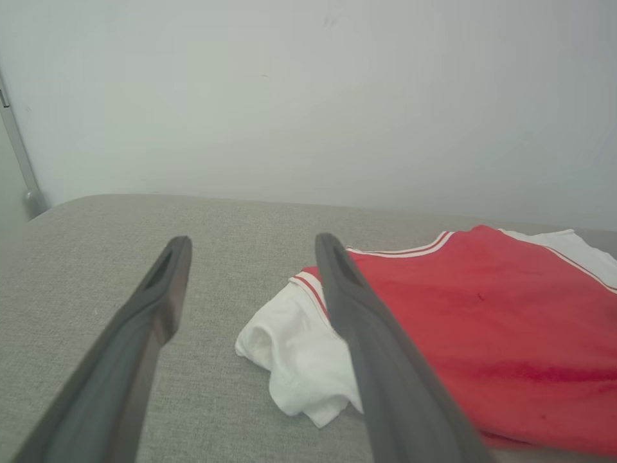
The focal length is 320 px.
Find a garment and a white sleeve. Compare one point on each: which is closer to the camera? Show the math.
Garment: at (542, 326), depth ≈ 25.8 cm
White sleeve: at (287, 341), depth ≈ 21.7 cm
Comparison: 21.7 < 25.8
Closer: white sleeve
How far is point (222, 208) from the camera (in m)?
0.452
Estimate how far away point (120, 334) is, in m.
0.069
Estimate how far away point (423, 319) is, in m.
0.264
